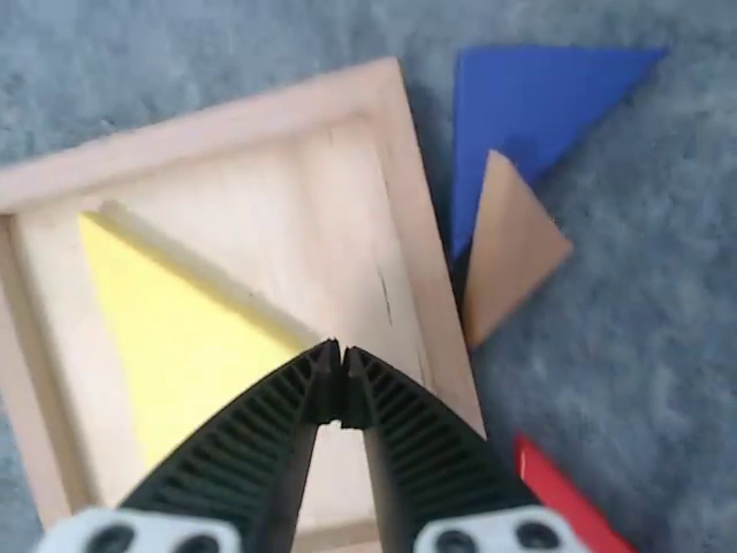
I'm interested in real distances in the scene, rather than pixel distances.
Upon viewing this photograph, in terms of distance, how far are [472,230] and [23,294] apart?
12.9cm

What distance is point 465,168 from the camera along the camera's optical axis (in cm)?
13.2

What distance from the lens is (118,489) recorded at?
6.19 inches

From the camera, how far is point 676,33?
0.13 metres

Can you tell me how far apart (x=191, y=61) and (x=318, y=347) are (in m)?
0.08

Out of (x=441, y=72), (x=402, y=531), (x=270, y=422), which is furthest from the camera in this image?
(x=441, y=72)

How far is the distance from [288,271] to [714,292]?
0.11m

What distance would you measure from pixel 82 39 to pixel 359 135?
8.1 cm

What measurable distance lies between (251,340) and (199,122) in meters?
0.06

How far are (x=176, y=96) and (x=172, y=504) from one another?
106mm

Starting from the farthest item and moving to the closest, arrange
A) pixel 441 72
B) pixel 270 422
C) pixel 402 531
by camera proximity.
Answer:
1. pixel 441 72
2. pixel 270 422
3. pixel 402 531

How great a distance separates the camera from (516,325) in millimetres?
141

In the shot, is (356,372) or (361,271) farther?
(361,271)

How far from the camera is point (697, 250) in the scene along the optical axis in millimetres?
134

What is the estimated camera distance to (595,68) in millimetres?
126

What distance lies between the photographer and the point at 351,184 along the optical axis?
139mm

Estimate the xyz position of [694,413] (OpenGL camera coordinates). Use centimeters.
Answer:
(8.8, -3.8, -13.9)

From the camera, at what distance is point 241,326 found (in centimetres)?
14.4

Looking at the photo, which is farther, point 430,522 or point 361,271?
point 361,271

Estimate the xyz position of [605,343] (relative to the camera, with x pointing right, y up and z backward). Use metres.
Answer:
(0.064, -0.019, -0.140)

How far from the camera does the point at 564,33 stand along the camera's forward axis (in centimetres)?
13.0

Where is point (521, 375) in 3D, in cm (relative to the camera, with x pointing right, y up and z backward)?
(4.3, -2.8, -14.3)

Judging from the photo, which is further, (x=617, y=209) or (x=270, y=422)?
(x=617, y=209)
